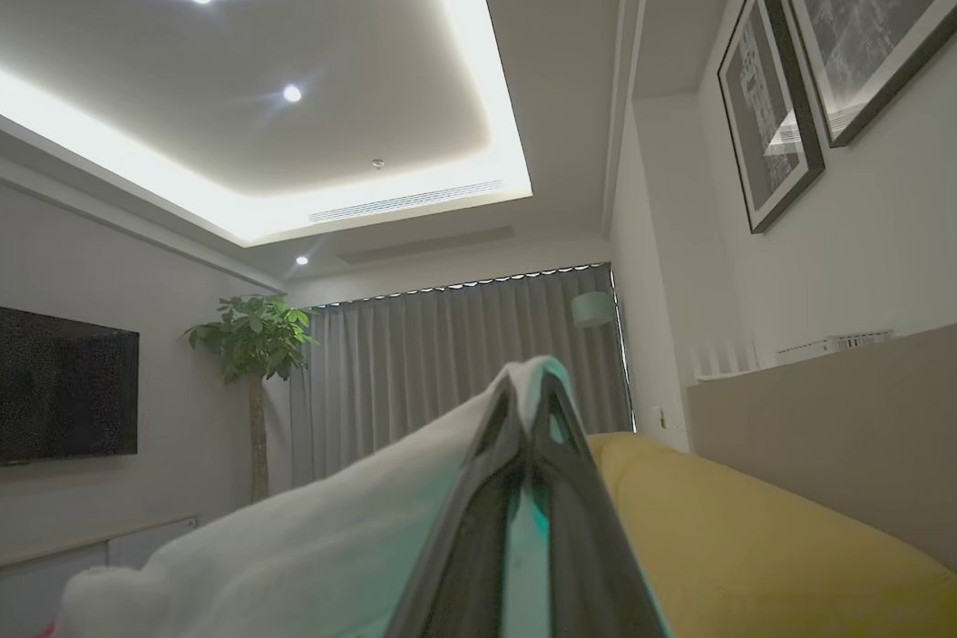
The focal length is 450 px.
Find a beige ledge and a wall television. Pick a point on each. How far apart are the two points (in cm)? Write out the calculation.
Beige ledge: at (898, 424), depth ≈ 53.8 cm
Wall television: at (36, 380), depth ≈ 204.6 cm
Offset across the image ≈ 282.0 cm
Depth offset = 204.6 − 53.8 = 150.8 cm
Distance = √(offset across the image² + depth offset²) = √(282.0² + 150.8²) = 319.8 cm
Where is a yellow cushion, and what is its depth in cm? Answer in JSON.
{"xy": [761, 553], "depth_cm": 47.5}
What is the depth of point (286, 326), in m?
3.44
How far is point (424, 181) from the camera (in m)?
3.11
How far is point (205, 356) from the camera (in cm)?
321.2
